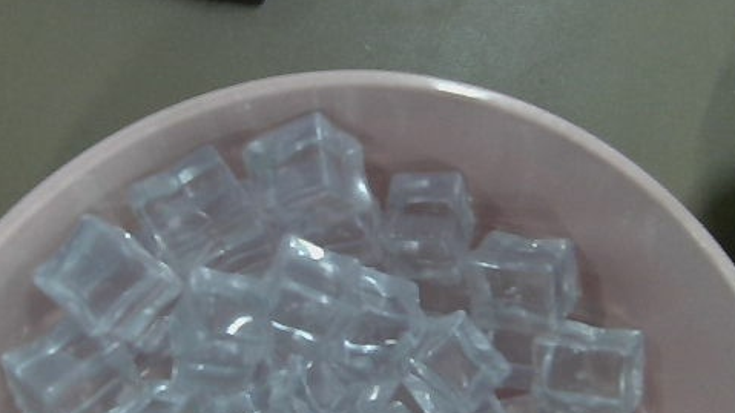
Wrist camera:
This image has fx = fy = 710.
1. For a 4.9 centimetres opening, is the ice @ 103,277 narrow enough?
yep
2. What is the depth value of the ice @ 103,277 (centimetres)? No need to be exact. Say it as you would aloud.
seventeen centimetres
